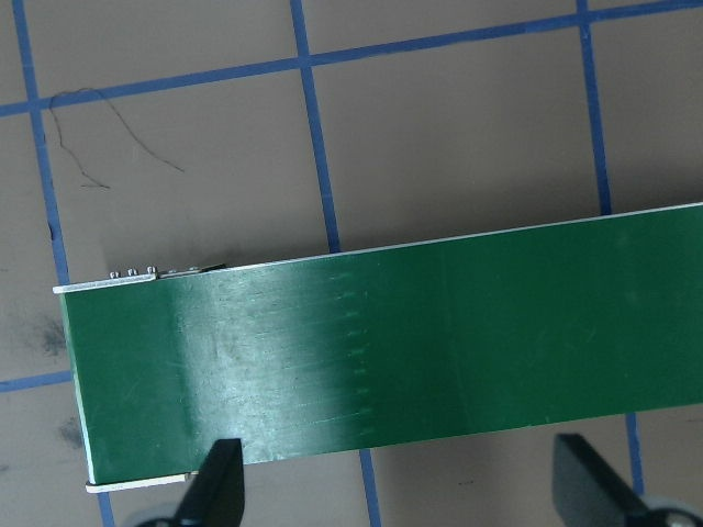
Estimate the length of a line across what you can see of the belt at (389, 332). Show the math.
Real size ≈ 14.9 cm
Endpoints: (379, 249), (404, 442)
Size in pixels = sqrt((404 - 379)^2 + (442 - 249)^2) = 195 px
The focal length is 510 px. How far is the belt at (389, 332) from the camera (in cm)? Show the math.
Distance from the camera = focal length * real size / size in pixels = 510 * 14.9 / 195 = 39.0 cm
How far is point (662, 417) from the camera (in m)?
0.46
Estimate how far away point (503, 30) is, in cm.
44.4
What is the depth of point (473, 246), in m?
0.39
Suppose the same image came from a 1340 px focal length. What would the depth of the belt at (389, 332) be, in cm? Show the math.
Distance from the camera = focal length * real size / size in pixels = 1340 * 14.9 / 195 = 102.4 cm
